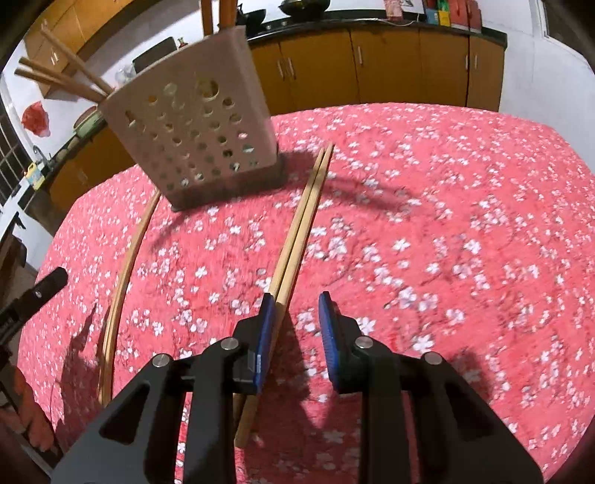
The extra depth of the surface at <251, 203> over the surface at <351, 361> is 129 mm.
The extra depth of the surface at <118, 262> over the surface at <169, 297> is 42 mm.
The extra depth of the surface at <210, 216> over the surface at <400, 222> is 49 mm.
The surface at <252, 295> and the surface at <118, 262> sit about 181 mm from each other.
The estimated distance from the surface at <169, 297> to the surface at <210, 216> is 84 mm.
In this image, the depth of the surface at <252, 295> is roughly 145 mm.
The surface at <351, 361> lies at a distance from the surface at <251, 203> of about 161 mm.
